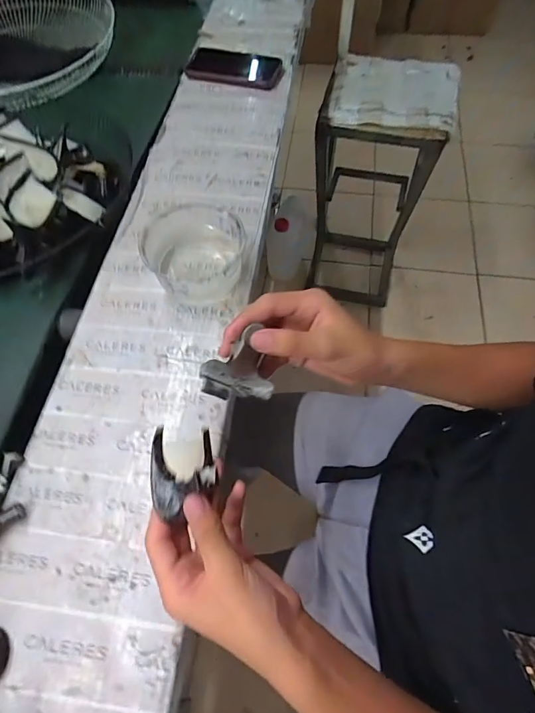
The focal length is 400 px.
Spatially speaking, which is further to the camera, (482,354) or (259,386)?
(482,354)

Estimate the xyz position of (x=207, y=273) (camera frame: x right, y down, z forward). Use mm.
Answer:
(-71, -99, 481)

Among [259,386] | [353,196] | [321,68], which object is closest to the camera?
[259,386]

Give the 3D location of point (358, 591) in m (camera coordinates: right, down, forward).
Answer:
(0.096, 0.246, 0.424)

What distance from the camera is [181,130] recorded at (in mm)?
639

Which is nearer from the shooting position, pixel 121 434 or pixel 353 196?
pixel 121 434

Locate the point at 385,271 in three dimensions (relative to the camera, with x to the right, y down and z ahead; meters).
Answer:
(0.428, -0.306, 1.464)

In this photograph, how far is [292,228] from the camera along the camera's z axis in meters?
1.508

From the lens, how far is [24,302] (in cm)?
52.4

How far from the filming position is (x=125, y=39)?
0.987m

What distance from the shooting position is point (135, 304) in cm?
49.1

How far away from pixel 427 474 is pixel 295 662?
21.0cm

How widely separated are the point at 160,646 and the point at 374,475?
26.4 cm

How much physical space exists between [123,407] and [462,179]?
198.7 cm

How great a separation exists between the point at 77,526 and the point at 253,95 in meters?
0.682

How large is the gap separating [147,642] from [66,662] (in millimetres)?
66

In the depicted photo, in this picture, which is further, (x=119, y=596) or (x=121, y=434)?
(x=121, y=434)

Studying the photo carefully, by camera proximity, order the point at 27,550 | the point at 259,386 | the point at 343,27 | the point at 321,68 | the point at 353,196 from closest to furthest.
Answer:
the point at 259,386 → the point at 27,550 → the point at 343,27 → the point at 353,196 → the point at 321,68

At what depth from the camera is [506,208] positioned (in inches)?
64.94

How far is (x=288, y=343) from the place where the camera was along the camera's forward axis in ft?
1.045

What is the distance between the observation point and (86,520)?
0.381m

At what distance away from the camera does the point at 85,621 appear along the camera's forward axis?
1.128 feet

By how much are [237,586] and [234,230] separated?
0.367 metres
